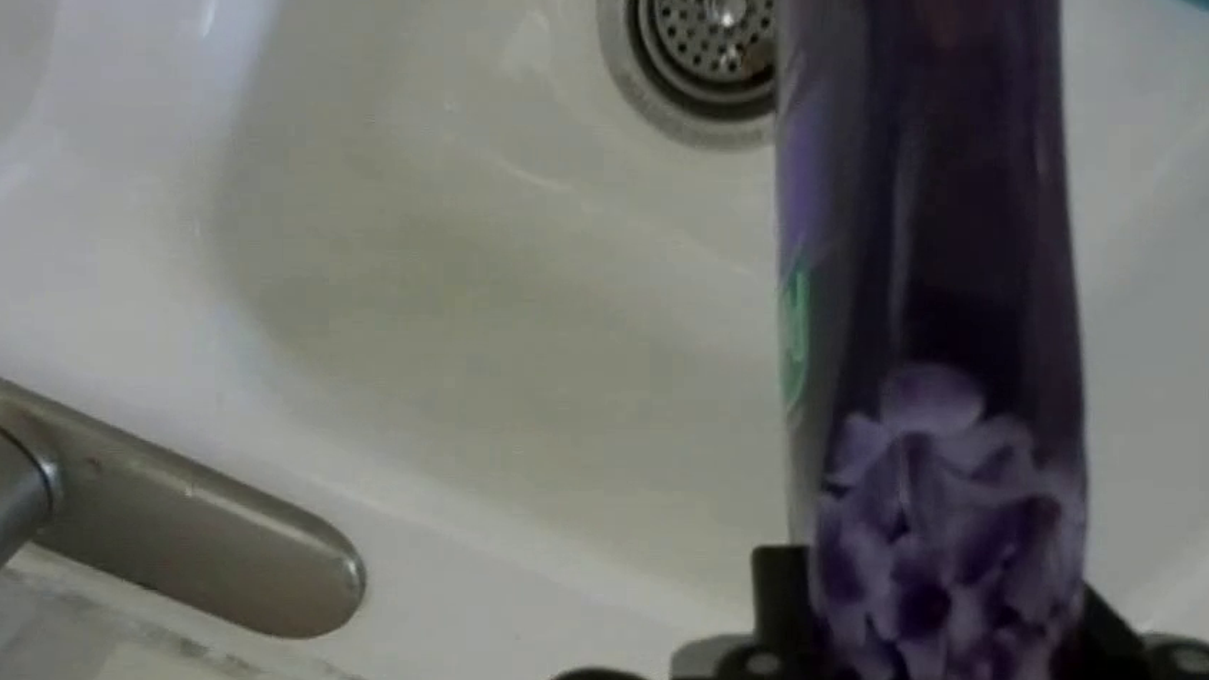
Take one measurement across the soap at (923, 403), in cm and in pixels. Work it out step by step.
Actual span ≈ 3.8 cm
Endpoints: (785, 410), (1081, 396)
Span in pixels = √((1081 - 785)² + (410 - 396)²) = 296 px
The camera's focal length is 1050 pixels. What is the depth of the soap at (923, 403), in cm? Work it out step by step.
Depth = focal length × actual span / span in pixels = 1050 × 3.8 / 296 = 13.5 cm
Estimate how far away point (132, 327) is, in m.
0.35
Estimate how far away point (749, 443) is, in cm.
50.4
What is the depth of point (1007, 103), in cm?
12.6
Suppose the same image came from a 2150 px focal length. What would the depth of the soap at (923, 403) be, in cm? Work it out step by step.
Depth = focal length × actual span / span in pixels = 2150 × 3.8 / 296 = 27.6 cm
